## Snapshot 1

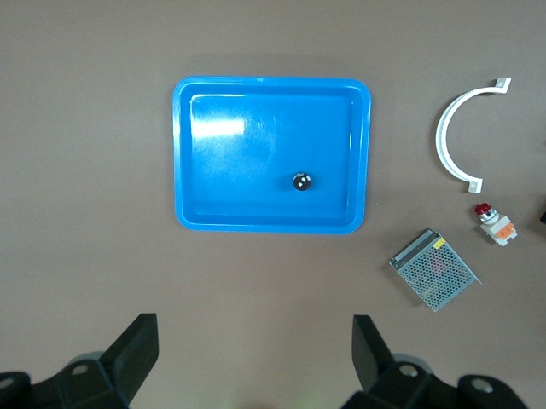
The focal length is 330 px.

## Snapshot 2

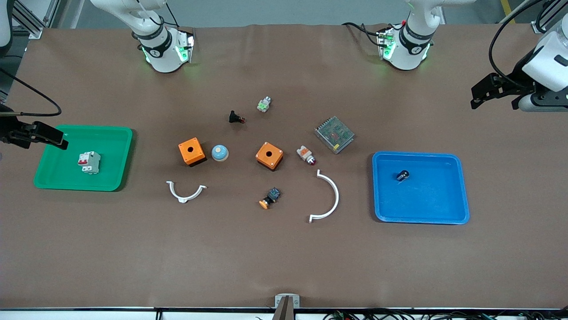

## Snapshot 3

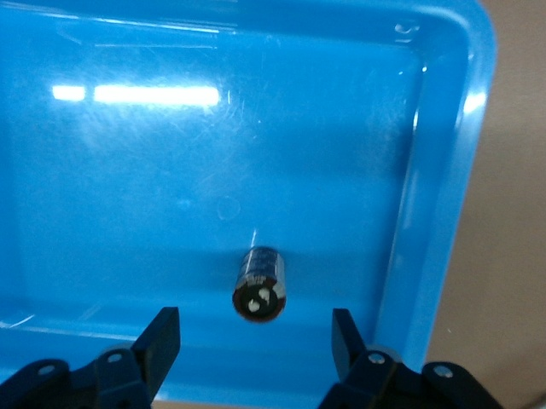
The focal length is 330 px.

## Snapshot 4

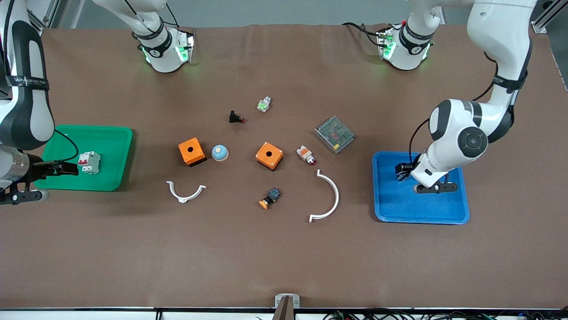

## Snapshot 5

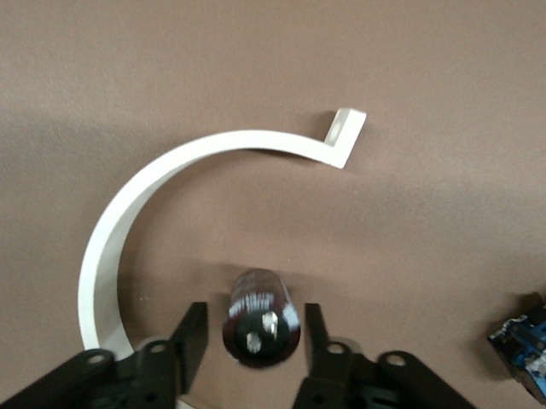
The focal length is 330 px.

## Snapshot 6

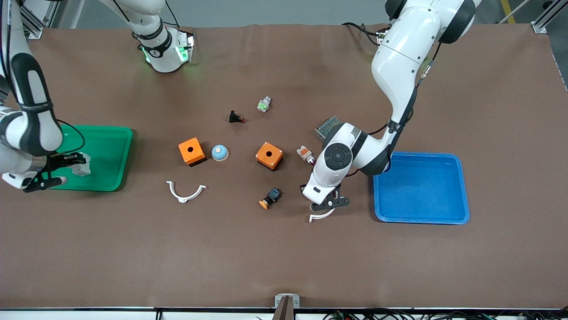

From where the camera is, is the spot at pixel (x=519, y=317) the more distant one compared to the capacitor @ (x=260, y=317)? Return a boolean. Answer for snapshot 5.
true
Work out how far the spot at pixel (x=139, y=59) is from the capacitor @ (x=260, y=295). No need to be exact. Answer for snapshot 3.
16 cm
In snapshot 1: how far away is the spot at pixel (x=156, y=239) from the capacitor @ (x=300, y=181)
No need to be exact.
30 cm
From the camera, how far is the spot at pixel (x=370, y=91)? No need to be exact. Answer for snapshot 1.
58 cm
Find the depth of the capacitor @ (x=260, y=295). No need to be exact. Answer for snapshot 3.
18 cm
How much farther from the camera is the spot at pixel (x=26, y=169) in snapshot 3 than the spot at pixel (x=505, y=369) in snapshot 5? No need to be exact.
3 cm
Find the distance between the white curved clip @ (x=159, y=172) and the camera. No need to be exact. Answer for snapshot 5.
13 cm
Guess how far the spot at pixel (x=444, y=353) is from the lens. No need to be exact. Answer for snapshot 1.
66 cm
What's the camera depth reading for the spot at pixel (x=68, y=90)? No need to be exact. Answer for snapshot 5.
15 cm
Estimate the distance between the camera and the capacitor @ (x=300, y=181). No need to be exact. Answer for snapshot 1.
55 cm
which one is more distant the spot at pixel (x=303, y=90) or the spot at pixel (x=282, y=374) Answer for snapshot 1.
the spot at pixel (x=282, y=374)
